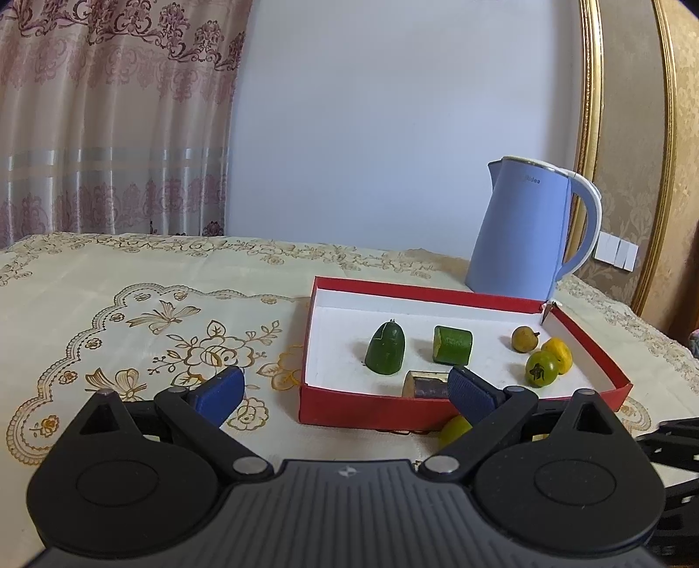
Query: If this photo were flipped left to right, would the green fruit @ 387,346 appear to the left or right of the yellow fruit @ 554,346?
Result: Right
Query: If the gripper were lined up over the green tomato @ 542,363 but meant to reach the green fruit @ 387,346, which way should it shift in the image, right or left?
Result: Left
Query: A crop window starts centred on the image; to bring it closer to the green tomato @ 542,363, should it slide right or left?
Result: Right
